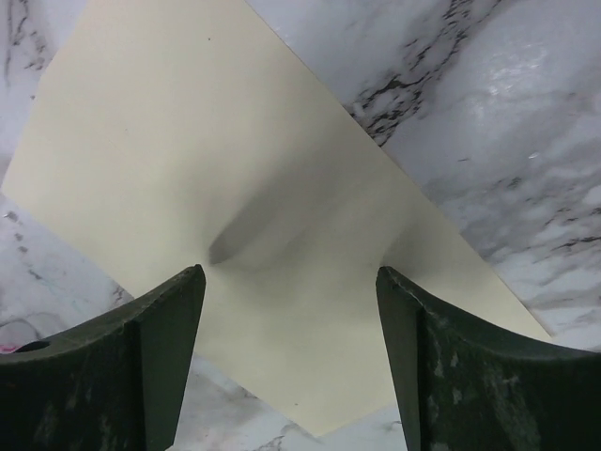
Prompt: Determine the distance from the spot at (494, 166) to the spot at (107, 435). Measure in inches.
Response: 5.2 inches

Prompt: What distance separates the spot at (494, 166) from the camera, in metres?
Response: 0.122 metres

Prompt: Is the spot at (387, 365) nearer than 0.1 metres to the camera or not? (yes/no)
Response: no

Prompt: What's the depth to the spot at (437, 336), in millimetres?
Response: 83 millimetres

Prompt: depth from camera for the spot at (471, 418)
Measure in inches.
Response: 2.6 inches

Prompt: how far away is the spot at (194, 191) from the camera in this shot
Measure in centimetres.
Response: 14.9 centimetres

